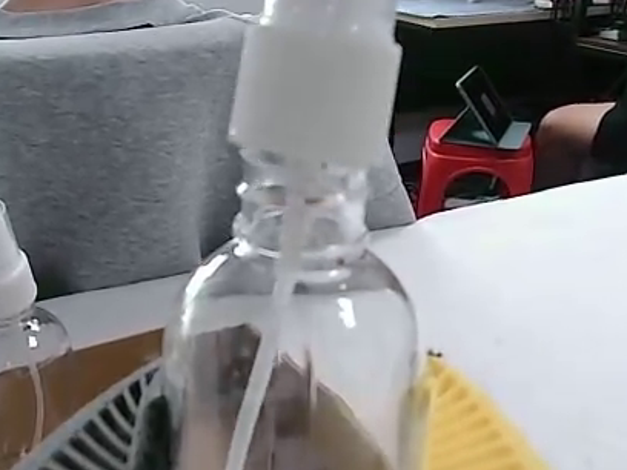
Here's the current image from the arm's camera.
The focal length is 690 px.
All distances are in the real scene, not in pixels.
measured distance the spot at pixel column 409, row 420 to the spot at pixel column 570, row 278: 48.7 centimeters
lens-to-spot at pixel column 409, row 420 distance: 11.6 centimeters
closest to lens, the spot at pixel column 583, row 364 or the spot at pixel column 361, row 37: the spot at pixel column 361, row 37
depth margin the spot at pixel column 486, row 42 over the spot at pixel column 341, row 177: 205.7 centimeters
